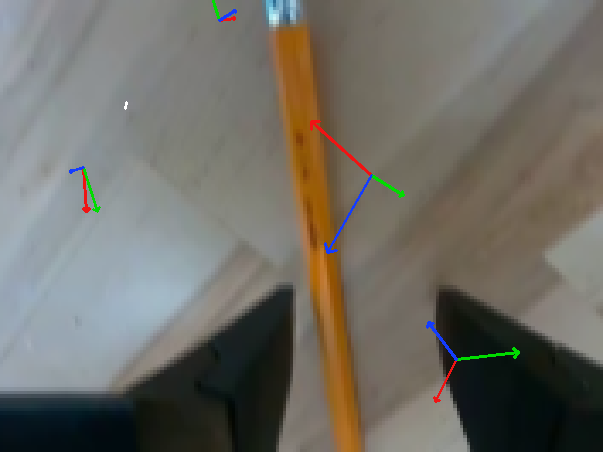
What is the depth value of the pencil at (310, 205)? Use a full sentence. The pencil at (310, 205) has a depth from the camera of 99mm.
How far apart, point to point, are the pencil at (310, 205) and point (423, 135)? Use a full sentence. Between the pencil at (310, 205) and point (423, 135), the distance is 30mm.
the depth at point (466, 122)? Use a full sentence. The estimated depth of point (466, 122) from the camera is 97mm.
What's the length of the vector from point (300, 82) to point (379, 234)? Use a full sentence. As the crow flies, point (300, 82) to point (379, 234) is 41mm.
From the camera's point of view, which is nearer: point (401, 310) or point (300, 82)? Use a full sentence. Point (401, 310) and point (300, 82) differ in depth, and the closer of them is point (300, 82).
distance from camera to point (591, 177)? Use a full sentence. The distance from the camera to point (591, 177) is 98mm.
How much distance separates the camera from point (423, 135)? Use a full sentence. The z-distance from the camera to point (423, 135) is 98mm.
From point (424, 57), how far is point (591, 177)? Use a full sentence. The 3D distance between point (424, 57) and point (591, 177) comes to 49mm.
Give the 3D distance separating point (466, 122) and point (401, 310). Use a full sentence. The real-world distance between point (466, 122) and point (401, 310) is approximately 51mm.
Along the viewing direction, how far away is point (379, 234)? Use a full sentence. The scene depth at point (379, 234) is 108mm.
